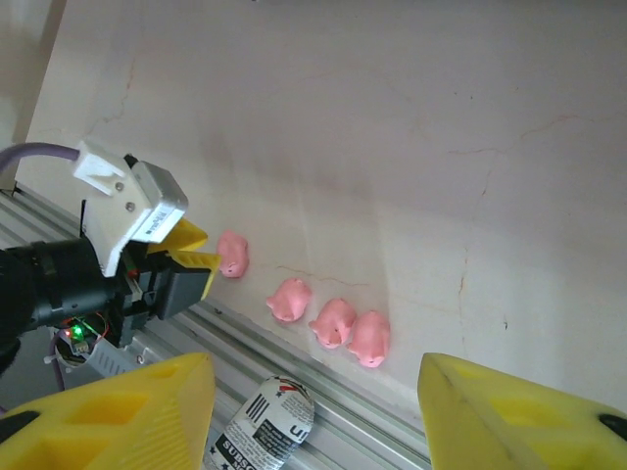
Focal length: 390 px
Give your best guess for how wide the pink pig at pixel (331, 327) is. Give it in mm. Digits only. 43
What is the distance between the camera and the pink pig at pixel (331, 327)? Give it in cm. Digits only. 33.1
